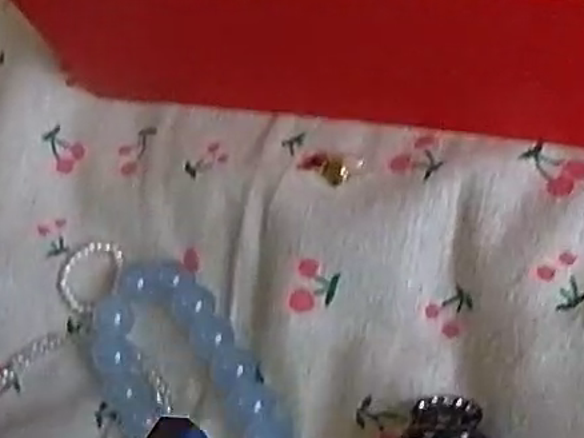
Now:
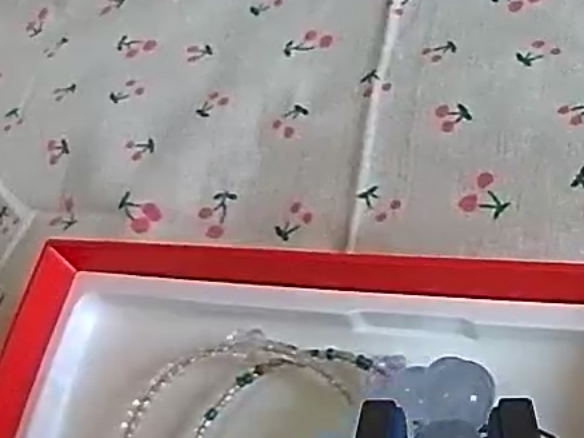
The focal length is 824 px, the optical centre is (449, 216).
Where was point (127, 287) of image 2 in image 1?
out of view
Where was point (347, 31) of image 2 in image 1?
out of view
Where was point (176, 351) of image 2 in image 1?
out of view
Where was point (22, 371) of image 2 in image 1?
out of view
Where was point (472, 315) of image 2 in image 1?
out of view
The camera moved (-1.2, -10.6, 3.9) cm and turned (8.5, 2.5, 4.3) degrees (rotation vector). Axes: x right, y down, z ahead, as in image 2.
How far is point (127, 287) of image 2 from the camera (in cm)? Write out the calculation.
Match in image 1: out of view, so can't triangulate
Depth by eye ≈ 21.2 cm
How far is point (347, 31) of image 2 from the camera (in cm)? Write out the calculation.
Match in image 1: out of view, so can't triangulate
Depth by eye ≈ 29.6 cm
